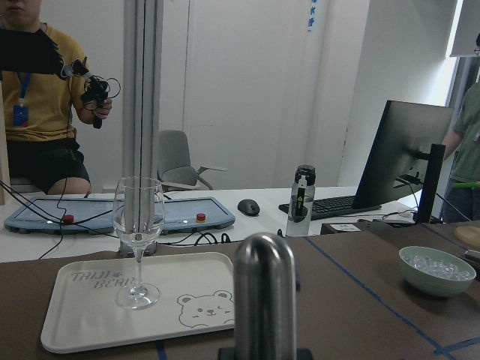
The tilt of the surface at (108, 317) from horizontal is 0°.
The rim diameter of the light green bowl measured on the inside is 12.7 cm.
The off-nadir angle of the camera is 75°.
